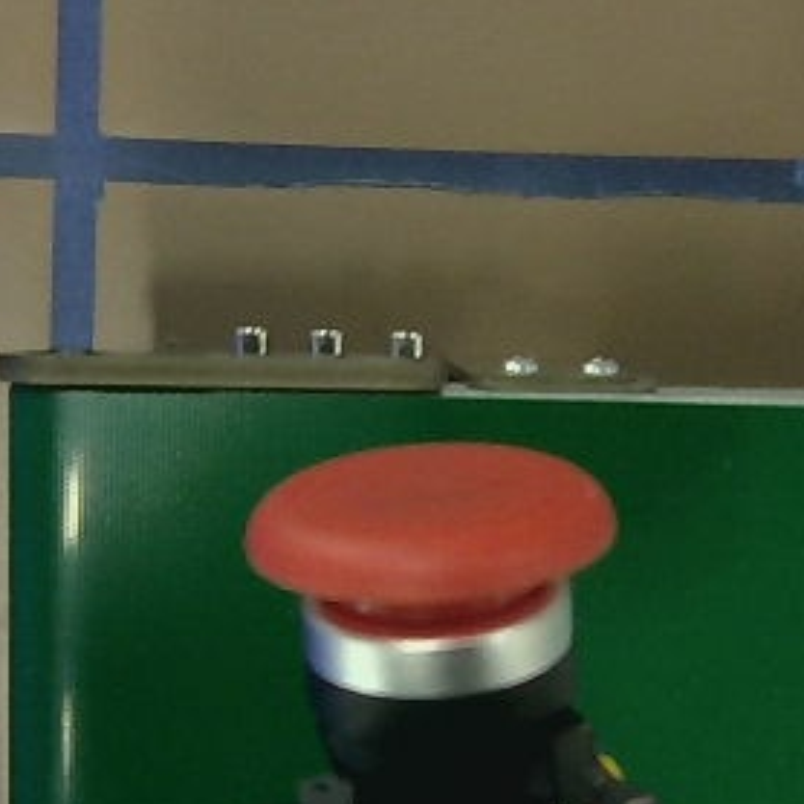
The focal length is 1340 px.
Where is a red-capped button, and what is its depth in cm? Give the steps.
Pixel: (423, 527)
Endpoints: (246, 545), (612, 511)
Apparent size = √((612 − 246)² + (545 − 511)²) = 368 px
Physical size ≈ 4.1 cm
Depth = focal length × physical size ÷ apparent size = 1340 × 4.1 ÷ 368 = 14.9 cm
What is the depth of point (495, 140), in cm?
30.0
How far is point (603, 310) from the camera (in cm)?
30.4
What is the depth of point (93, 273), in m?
0.303
